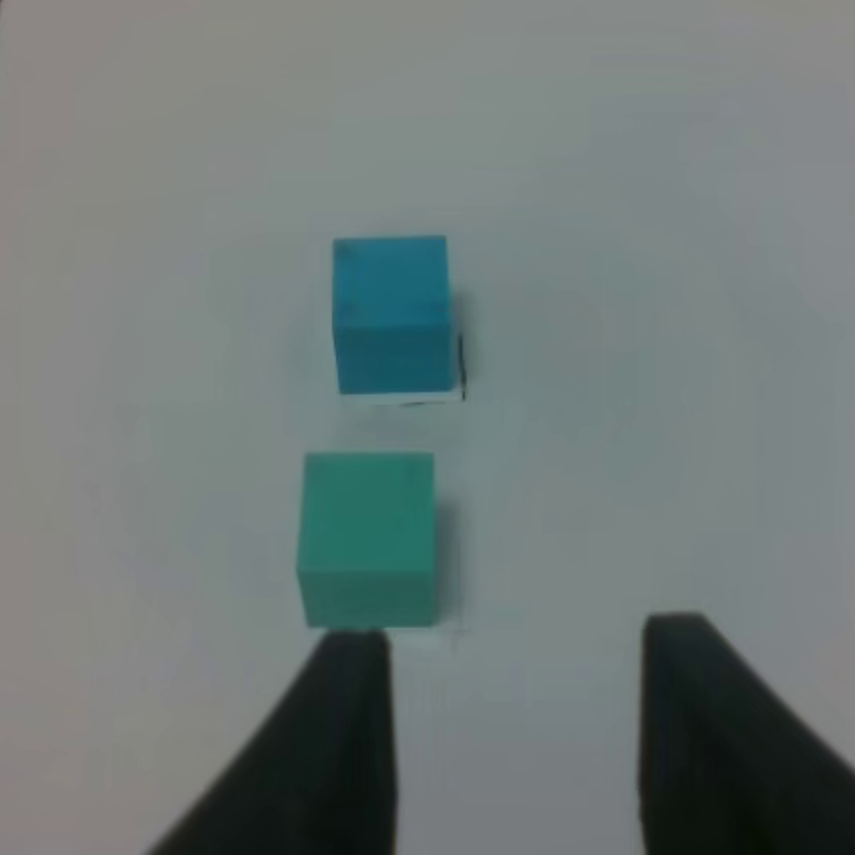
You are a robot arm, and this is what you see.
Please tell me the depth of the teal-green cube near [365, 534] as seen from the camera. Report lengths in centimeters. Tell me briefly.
Close to 36 centimeters.
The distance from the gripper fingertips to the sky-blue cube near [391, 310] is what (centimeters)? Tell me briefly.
The fingertips are 30 centimeters from the sky-blue cube near [391, 310].
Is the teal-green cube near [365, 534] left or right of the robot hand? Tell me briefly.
Left, that's it.
